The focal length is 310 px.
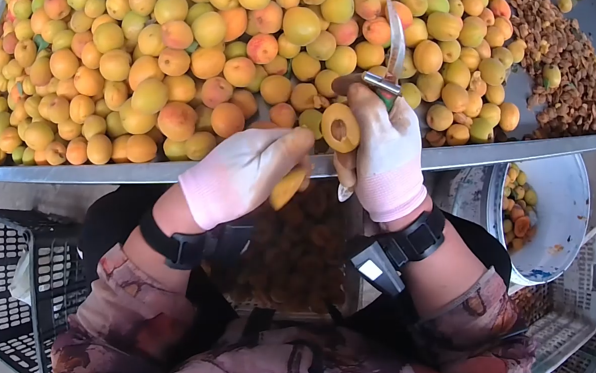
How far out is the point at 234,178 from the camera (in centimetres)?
23.9

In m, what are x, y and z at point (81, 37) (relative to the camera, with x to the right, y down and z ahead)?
(-0.299, -0.202, 0.315)

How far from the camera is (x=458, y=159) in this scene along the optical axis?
35.7cm

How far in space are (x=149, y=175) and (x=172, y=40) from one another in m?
0.17

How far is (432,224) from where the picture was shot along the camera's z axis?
0.26 metres

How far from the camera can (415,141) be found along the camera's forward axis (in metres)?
0.25

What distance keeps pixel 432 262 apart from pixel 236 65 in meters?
0.30

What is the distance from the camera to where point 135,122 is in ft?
1.08

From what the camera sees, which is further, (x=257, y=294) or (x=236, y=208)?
(x=257, y=294)

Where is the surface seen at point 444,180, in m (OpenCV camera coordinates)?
(0.404, -0.007, 0.782)

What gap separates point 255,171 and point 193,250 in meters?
0.10

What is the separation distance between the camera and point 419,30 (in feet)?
1.16

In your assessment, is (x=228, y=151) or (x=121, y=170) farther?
(x=121, y=170)

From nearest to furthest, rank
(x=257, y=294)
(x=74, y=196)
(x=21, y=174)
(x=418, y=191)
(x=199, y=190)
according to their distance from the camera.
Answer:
(x=199, y=190) → (x=418, y=191) → (x=21, y=174) → (x=257, y=294) → (x=74, y=196)

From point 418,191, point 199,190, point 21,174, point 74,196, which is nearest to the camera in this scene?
point 199,190

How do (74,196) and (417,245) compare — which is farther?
(74,196)

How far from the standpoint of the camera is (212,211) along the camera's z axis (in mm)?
243

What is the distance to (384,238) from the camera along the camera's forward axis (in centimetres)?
27.7

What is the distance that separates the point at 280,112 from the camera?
37.6 centimetres

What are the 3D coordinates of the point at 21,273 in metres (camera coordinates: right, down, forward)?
(-0.654, 0.246, 0.504)

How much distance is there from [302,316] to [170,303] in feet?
1.12

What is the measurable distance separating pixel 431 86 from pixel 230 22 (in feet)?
0.92

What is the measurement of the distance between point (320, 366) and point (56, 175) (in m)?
0.42
